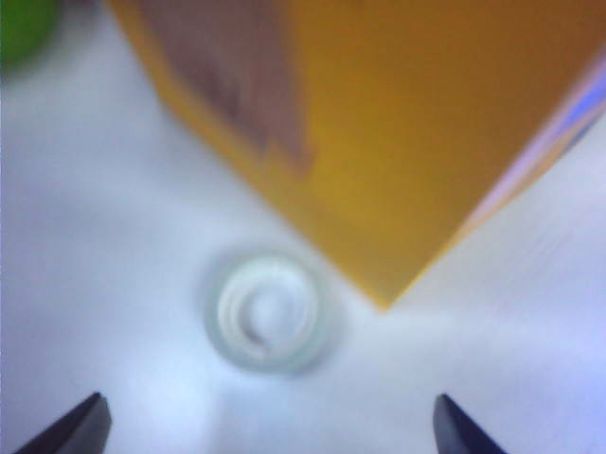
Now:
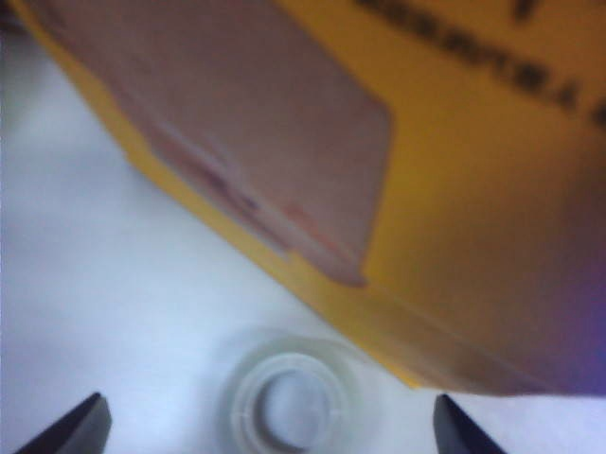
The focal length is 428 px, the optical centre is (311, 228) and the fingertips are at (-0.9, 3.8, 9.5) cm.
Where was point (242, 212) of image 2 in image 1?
[230, 111]
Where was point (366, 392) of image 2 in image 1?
[339, 311]
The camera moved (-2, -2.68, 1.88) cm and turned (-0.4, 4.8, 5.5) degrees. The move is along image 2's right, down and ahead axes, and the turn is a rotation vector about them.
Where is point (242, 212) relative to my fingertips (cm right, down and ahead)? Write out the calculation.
Match in image 1: (230, 111)
Lens distortion: small
With the camera's turn undone = (230, 111) rotated by (0.4, -4.8, -5.5) degrees = (181, 116)
Parallax in y = 116 − 212 = -96 px
Pixels from centre = 116 − 228 = -112 px
Depth = (focal length × move down − pixels from centre × move ahead) / parallax = (428 × (-2.68) − (-112) × 1.88) / (-96) = (-1147.04 − (-210.56)) / (-96) = -936.48 / (-96) = 9.8 cm
Right of the camera = (x − centre x) × depth / focal length = (242 − 311) × 9.8 / 428 = -1.6 cm
Down from the camera = (y − centre y) × depth / focal length = (212 − 228) × 9.8 / 428 = -0.4 cm
Offset = (right, down, depth) − fingertips = (-1.6, -0.4, 9.8) − (-0.9, 3.8, 9.5) = (-0.7, -4.2, 0.3) cm
Between the fingers? no
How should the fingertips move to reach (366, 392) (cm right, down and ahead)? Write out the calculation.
Match in image 1: (339, 311)
Lens distortion: small
With the camera's turn undone = (339, 311) rotated by (0.4, -4.8, -5.5) degrees = (311, 306)
Parallax in y = 306 − 392 = -86 px
Pixels from centre = 306 − 228 = 78 px
Depth = (focal length × move down − pixels from centre × move ahead) / parallax = (428 × (-2.68) − 78 × 1.88) / (-86) = (-1147.04 − 146.64) / (-86) = -1293.68 / (-86) = 15.0 cm
Right of the camera = (x − centre x) × depth / focal length = (366 − 311) × 15.0 / 428 = 1.9 cm
Down from the camera = (y − centre y) × depth / focal length = (392 − 228) × 15.0 / 428 = 5.7 cm
Offset = (right, down, depth) − fingertips = (1.9, 5.7, 15.0) − (-0.9, 3.8, 9.5) = (2.8, 1.9, 5.5) cm
Between the fingers? no
